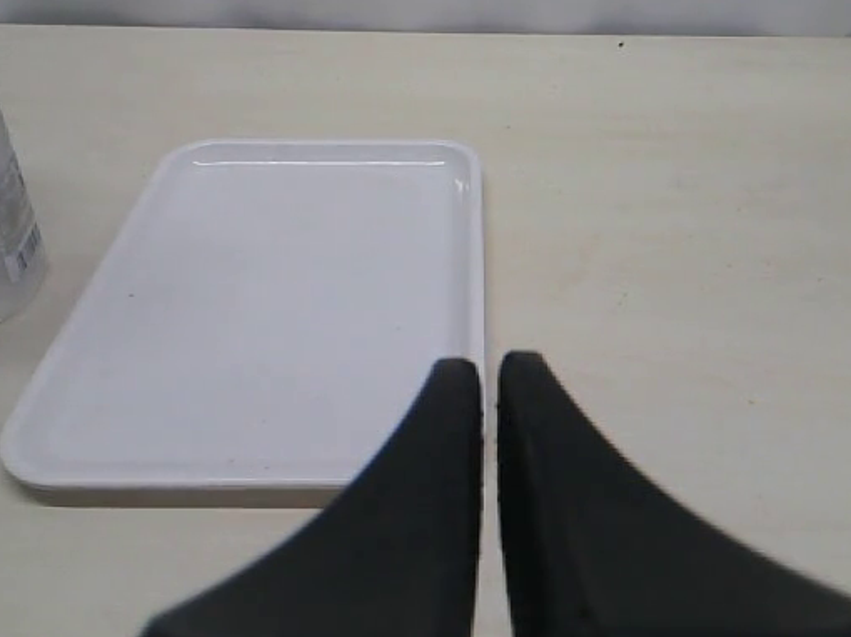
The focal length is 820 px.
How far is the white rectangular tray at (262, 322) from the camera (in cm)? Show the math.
Physical size ≈ 18.9 cm
Edges: (70, 315), (483, 315)
Size in pixels = 483 - 70 = 413 px
Distance = focal length × physical size / size in pixels = 820 × 18.9 / 413 = 37.5 cm
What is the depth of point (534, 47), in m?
0.640
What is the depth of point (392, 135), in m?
0.525
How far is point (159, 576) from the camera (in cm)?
28.2
